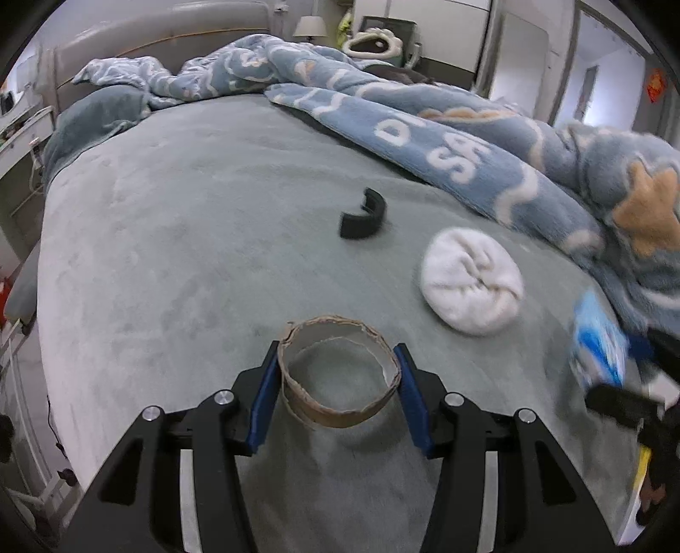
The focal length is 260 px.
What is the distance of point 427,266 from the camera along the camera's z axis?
144 millimetres

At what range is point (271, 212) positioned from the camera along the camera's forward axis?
0.670ft

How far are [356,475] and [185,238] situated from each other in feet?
0.64

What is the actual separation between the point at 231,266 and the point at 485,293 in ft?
0.52

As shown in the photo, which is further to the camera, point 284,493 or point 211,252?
point 211,252

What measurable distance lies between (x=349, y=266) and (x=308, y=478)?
0.421 ft

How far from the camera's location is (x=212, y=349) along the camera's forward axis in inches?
4.94

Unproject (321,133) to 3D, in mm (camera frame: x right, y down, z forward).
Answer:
(-24, -218, 340)

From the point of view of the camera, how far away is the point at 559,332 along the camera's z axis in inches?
5.81

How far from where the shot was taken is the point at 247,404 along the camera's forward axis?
7.5 cm

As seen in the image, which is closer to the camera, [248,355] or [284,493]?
[284,493]

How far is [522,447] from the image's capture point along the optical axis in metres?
0.05

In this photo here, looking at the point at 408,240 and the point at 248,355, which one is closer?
the point at 248,355

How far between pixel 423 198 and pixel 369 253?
0.10m

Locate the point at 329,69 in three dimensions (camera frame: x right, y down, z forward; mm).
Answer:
(-16, -388, 360)

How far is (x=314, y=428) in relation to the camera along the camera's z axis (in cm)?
10.5

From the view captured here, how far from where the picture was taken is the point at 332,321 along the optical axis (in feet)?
0.38
